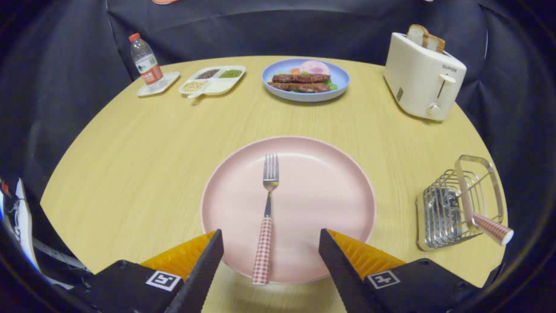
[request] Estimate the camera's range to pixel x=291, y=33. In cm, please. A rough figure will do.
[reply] 56 cm
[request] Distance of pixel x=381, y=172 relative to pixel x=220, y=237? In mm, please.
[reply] 225 mm
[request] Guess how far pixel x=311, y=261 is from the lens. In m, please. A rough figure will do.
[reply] 0.17 m
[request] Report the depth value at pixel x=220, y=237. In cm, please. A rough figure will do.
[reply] 14 cm
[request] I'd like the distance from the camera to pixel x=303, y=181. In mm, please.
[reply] 238 mm
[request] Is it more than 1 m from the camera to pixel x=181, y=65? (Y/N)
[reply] N
